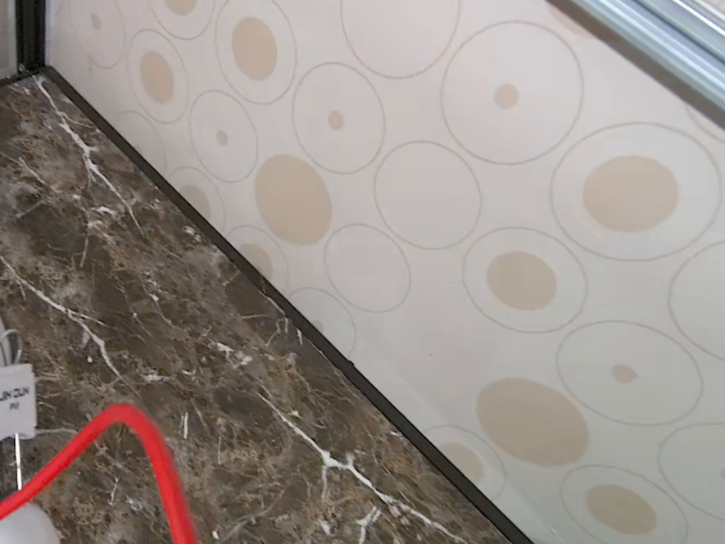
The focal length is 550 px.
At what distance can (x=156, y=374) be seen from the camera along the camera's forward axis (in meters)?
0.545

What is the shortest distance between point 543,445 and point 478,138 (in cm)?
31.1

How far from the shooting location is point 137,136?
712mm

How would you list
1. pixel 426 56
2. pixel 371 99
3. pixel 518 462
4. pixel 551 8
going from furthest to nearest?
pixel 518 462 → pixel 371 99 → pixel 426 56 → pixel 551 8

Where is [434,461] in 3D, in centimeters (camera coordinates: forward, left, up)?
(67.8, -7.5, -20.8)

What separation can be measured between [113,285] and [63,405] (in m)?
0.145

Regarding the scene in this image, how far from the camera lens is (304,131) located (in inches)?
23.46

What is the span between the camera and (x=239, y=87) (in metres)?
0.605

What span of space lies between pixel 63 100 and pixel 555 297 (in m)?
0.624

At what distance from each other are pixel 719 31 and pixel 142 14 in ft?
1.717

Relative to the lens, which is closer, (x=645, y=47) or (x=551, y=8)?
(x=645, y=47)

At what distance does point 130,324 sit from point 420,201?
321mm

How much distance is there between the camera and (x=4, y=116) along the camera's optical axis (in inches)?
24.41

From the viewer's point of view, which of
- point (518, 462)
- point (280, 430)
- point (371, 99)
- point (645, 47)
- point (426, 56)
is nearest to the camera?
point (645, 47)

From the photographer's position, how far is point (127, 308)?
567 millimetres

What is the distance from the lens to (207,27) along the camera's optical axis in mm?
587

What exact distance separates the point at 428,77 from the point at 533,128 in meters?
0.093

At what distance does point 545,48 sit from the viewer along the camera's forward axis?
46.3 cm

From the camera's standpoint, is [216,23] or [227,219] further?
[227,219]

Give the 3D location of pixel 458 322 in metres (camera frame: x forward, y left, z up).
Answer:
(0.616, -0.089, -0.050)

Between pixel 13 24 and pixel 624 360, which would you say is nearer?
pixel 624 360

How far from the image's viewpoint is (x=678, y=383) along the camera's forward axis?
539 mm

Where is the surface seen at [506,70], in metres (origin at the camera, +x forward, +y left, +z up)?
(0.483, -0.100, 0.143)
